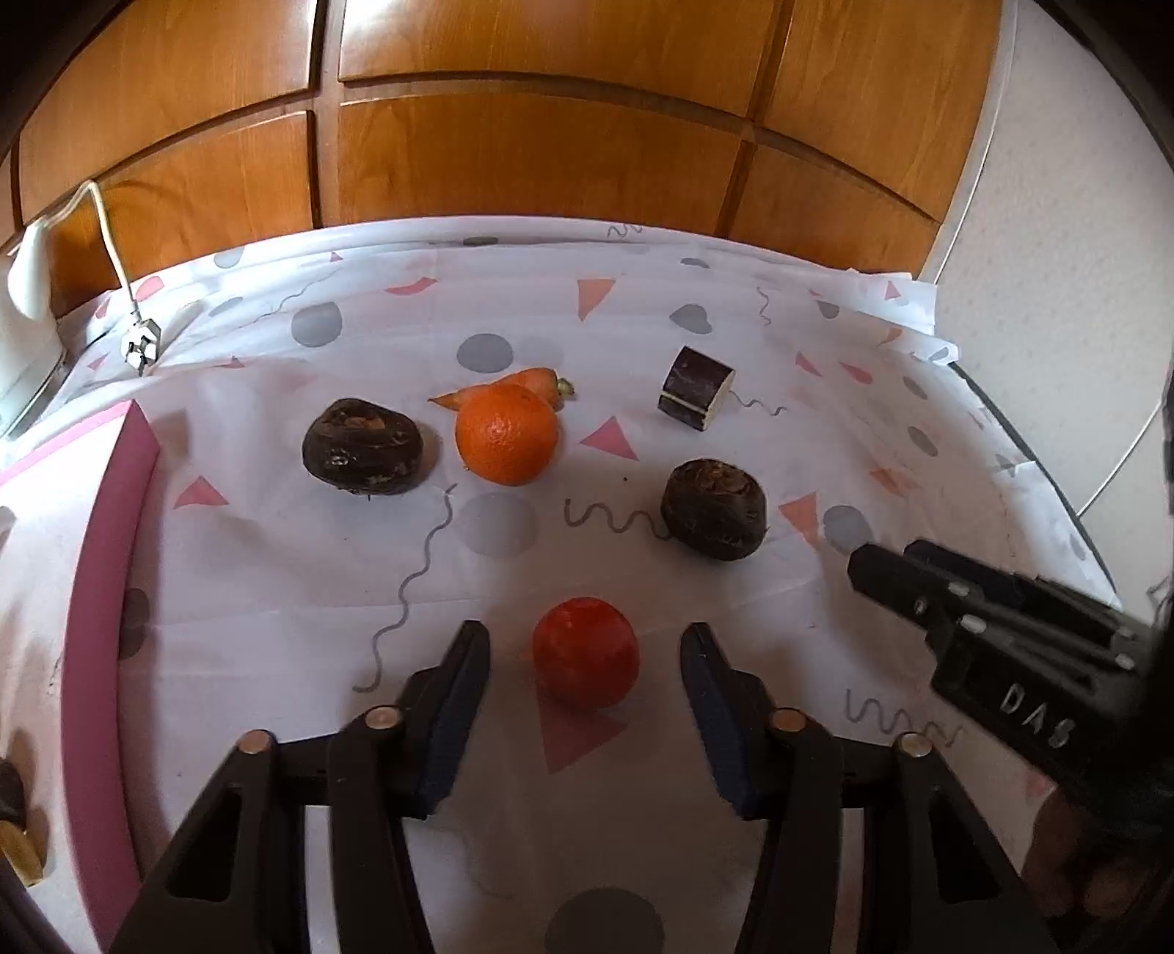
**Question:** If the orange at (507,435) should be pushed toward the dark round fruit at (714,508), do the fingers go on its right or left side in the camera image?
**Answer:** left

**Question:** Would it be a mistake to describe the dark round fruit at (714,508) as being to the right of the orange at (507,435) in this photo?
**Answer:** no

